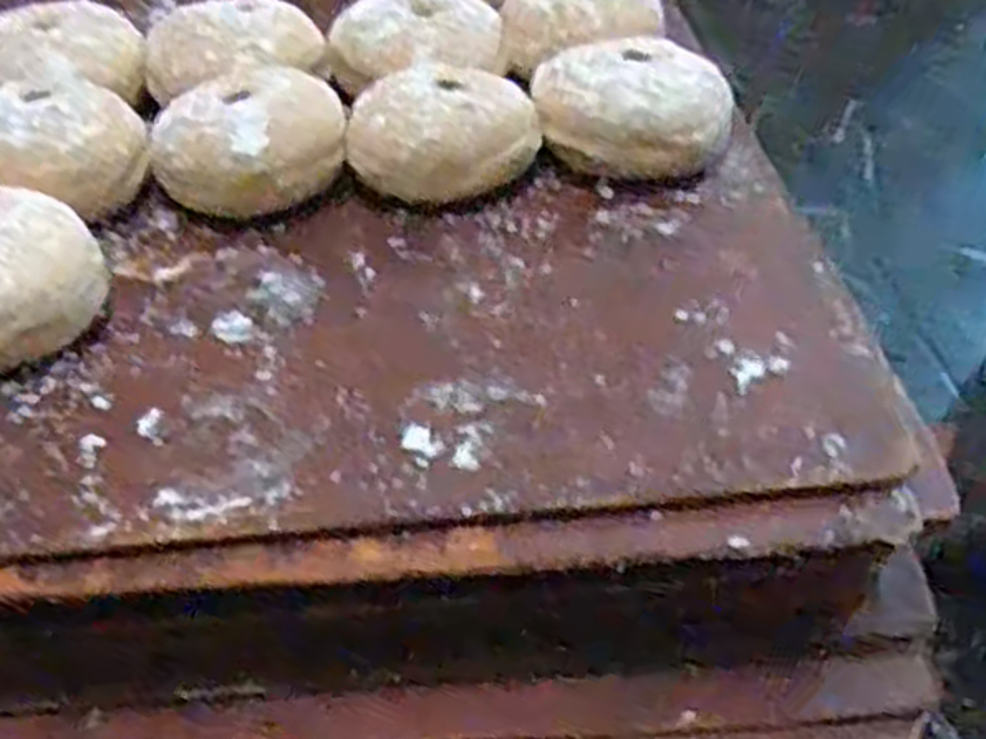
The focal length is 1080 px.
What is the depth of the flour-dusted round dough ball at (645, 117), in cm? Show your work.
Endpoints: (533, 103), (736, 103)
Actual span: about 9.2 cm
Span in pixels = 736 - 533 = 203 px
Distance from the camera = focal length * actual span / span in pixels = 1080 * 9.2 / 203 = 48.9 cm
